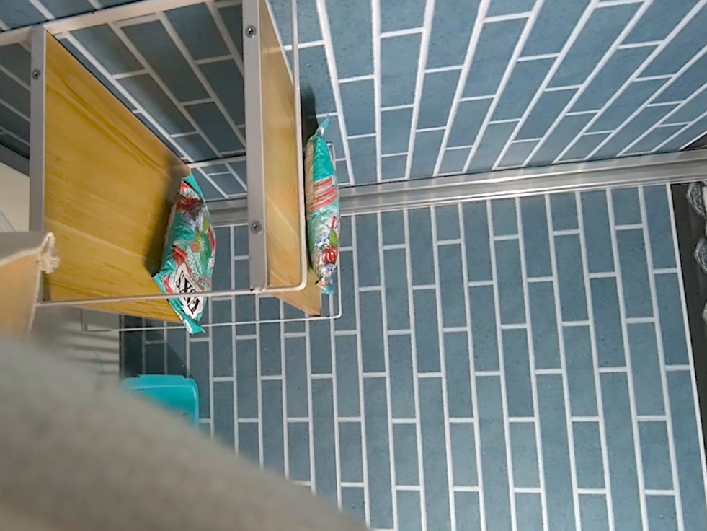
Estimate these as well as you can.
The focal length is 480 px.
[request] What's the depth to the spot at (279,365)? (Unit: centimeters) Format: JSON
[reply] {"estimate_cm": 78.0}
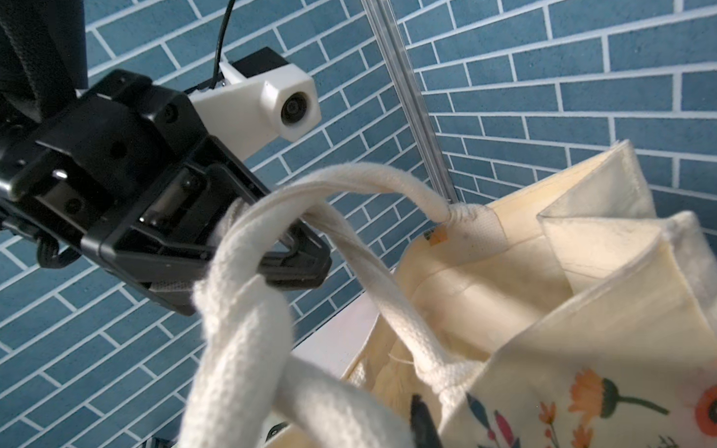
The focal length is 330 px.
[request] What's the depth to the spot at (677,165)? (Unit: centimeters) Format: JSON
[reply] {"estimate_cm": 31.2}
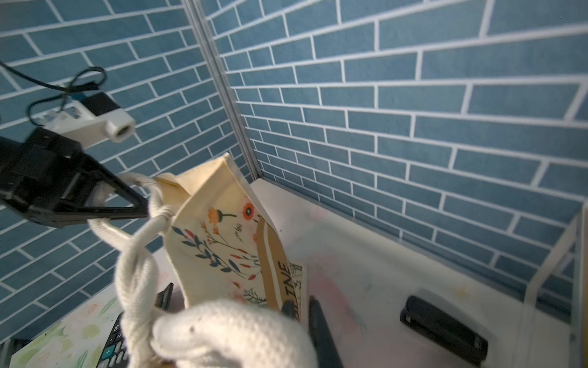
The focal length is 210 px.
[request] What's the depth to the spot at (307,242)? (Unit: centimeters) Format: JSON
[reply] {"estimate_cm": 51.5}
